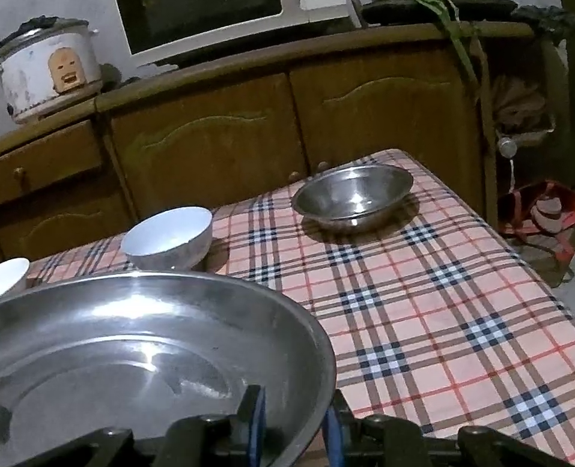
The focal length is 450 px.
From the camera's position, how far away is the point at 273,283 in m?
0.545

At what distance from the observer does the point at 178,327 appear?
0.214m

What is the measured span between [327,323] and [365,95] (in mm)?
562

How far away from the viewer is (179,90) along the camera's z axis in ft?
2.773

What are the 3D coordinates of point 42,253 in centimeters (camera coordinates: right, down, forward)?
(-59.7, 3.4, 97.8)

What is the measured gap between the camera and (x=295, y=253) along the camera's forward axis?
60.4cm

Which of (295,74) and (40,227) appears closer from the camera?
(295,74)

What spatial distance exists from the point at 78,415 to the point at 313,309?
1.068ft

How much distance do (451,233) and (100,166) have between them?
712 mm

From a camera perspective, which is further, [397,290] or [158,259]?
[158,259]

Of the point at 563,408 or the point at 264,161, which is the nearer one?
the point at 563,408

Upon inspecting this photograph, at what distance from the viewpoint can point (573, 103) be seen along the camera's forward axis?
1389mm

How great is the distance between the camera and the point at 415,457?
73mm

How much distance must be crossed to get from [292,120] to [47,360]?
74.7 centimetres

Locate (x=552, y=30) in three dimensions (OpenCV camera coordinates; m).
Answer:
(0.538, -0.439, 0.739)

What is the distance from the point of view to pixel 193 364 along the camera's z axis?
19.6 cm

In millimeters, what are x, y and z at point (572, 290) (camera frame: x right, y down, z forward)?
(788, 134, 1049)

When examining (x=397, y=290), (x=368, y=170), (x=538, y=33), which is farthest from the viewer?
(x=538, y=33)

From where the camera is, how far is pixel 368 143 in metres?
0.898

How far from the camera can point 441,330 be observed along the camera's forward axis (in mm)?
398

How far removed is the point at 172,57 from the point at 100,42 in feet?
1.713

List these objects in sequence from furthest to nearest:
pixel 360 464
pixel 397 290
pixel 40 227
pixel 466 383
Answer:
pixel 40 227, pixel 397 290, pixel 466 383, pixel 360 464

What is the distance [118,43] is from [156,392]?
1332 mm
